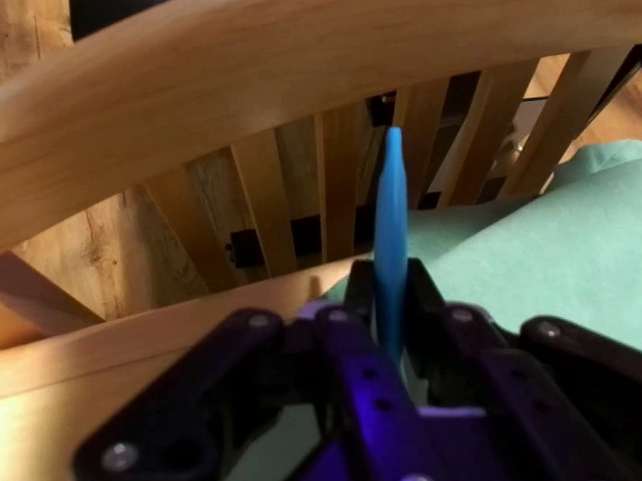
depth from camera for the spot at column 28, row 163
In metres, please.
~0.184 metres.
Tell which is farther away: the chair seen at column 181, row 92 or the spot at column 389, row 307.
The chair seen at column 181, row 92.
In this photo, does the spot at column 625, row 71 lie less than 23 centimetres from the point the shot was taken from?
No.
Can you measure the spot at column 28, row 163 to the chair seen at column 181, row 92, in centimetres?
~6.2 centimetres.
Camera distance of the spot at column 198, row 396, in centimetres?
~9.3 centimetres.
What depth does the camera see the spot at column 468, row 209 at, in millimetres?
~257 millimetres.
